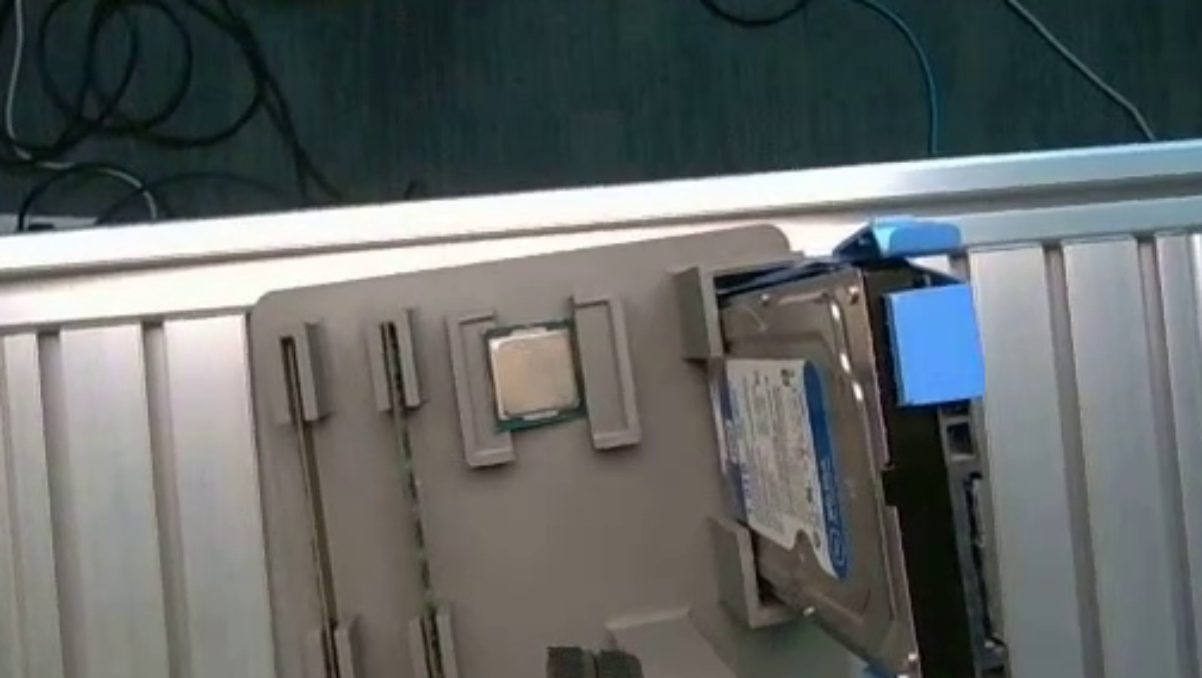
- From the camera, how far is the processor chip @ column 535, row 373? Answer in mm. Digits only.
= 353
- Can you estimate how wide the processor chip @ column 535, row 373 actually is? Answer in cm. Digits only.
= 3.3
